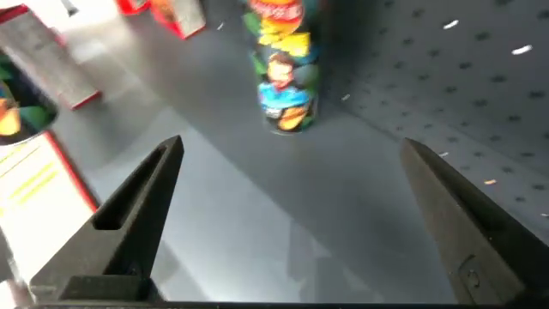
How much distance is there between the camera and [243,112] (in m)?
0.403

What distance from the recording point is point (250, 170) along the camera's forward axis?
0.347 meters

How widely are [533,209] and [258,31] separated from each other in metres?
0.306

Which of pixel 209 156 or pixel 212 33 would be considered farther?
pixel 212 33

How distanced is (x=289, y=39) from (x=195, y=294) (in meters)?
0.252

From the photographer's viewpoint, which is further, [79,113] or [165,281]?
[79,113]

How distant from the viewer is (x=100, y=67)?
0.471 meters

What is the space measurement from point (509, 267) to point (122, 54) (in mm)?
564

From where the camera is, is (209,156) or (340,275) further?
(209,156)

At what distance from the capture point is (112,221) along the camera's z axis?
8.1cm

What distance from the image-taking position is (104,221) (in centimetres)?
7.9

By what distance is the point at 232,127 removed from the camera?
0.389 meters

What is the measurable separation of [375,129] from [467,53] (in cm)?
14.8

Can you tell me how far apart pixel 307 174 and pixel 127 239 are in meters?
0.276

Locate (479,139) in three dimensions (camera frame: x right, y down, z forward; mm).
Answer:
(194, -14, 262)

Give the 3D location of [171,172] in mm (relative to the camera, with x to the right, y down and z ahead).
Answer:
(-39, 7, 107)

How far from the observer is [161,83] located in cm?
44.6

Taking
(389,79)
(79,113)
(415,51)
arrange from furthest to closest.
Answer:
1. (79,113)
2. (389,79)
3. (415,51)

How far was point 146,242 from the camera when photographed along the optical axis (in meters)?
0.085

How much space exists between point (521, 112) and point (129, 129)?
0.439 meters

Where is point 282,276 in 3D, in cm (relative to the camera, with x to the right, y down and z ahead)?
(0.9, 12.0, 27.4)

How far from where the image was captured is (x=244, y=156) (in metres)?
0.359

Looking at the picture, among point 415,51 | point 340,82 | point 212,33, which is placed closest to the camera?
point 415,51
